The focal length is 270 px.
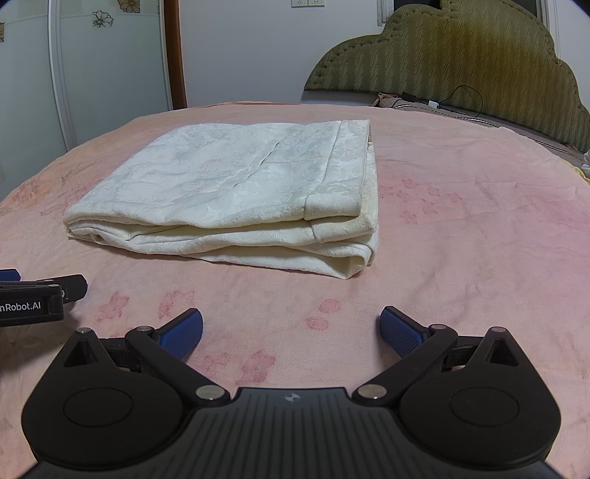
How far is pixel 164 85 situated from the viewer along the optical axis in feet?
4.313

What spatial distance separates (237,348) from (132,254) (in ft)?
0.425

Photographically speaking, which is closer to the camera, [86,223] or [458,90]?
[86,223]

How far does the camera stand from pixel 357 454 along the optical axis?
3.8cm

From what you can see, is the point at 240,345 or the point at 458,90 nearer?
the point at 240,345

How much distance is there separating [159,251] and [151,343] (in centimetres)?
12.9

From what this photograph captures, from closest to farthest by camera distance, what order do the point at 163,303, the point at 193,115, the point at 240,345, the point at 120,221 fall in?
the point at 240,345 < the point at 163,303 < the point at 120,221 < the point at 193,115

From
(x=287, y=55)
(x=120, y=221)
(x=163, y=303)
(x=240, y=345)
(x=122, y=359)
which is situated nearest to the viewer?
(x=122, y=359)

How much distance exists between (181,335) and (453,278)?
175 mm

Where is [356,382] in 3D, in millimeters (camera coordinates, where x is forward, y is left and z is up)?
(121, -31, -66)

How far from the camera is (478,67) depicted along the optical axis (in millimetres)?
1009

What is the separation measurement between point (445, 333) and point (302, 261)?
0.116 m

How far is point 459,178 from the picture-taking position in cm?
30.9

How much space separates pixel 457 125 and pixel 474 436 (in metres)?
0.741

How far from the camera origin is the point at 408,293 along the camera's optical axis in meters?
0.167

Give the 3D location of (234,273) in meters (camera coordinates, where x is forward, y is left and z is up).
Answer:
(0.184, 0.040, -0.017)

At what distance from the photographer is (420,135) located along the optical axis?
462 mm

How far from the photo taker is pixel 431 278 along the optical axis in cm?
17.5

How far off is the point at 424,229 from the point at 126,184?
282mm

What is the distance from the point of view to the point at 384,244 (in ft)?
0.676

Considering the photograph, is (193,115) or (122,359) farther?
(193,115)

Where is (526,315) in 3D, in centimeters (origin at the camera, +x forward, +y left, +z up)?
(13.8, -16.3, -4.8)

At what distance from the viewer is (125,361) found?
0.251ft
